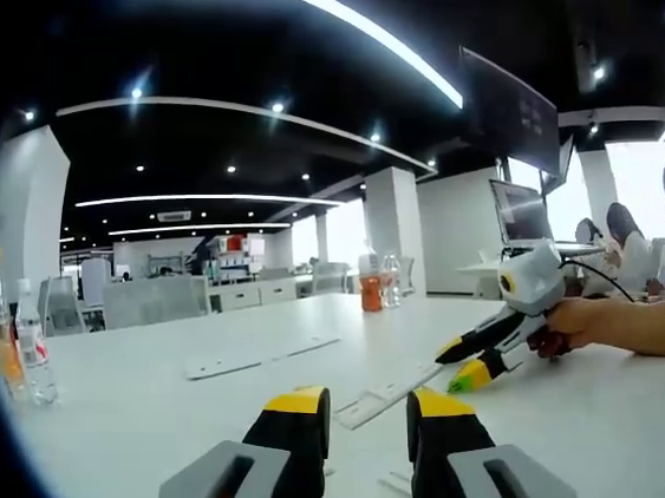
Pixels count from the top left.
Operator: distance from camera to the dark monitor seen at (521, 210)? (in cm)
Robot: 67.4 centimeters, roughly.
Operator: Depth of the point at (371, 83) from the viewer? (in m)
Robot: Somewhere near 2.353 meters.
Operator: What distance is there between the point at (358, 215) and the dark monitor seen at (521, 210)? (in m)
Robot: approx 4.978 meters
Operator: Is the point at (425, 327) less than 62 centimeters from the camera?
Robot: Yes
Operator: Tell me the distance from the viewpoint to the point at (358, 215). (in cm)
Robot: It's about 561.3 centimeters away.
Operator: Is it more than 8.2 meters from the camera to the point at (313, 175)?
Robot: No
